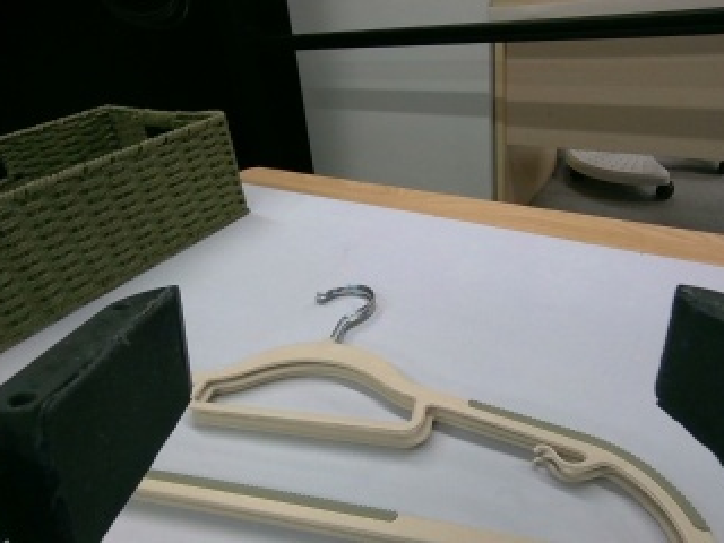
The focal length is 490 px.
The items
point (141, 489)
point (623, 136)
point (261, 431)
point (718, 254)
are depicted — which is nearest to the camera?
point (141, 489)

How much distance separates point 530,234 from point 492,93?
112.4 centimetres

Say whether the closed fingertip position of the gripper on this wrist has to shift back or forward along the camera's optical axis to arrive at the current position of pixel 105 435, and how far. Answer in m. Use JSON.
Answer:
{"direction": "back", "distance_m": 0.044}

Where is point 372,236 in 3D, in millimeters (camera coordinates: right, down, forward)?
(11, -36, 499)

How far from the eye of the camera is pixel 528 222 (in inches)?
20.25

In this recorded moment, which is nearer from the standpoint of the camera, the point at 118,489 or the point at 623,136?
the point at 118,489

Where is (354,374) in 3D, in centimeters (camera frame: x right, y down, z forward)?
(-0.5, 6.9, 32.7)

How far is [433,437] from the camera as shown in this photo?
28.0 cm

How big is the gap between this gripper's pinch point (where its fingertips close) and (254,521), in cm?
19.6

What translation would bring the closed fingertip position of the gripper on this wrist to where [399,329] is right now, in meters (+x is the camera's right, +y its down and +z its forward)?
(0.016, 0.035, 0.256)

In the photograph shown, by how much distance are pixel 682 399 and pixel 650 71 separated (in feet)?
4.599

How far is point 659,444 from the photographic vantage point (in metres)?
0.253

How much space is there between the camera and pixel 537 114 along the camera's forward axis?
142.8cm

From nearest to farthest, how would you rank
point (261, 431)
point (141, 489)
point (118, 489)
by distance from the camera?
point (118, 489), point (141, 489), point (261, 431)

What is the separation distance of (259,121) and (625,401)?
1.275 meters

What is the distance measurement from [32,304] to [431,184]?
4.656 feet

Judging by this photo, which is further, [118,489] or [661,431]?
[661,431]

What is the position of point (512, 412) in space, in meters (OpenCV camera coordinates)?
(0.087, 0.082, 0.280)

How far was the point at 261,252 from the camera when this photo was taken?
1.653 feet

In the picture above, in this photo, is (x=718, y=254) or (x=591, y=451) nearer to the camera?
(x=591, y=451)

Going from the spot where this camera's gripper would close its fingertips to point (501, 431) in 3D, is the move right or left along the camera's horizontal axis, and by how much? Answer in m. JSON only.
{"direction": "right", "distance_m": 0.066}

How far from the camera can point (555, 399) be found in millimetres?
290

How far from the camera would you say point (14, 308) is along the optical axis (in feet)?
1.363

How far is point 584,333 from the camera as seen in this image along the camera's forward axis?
33.4 centimetres

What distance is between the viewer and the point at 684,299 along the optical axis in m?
0.083

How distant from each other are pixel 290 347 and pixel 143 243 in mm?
238
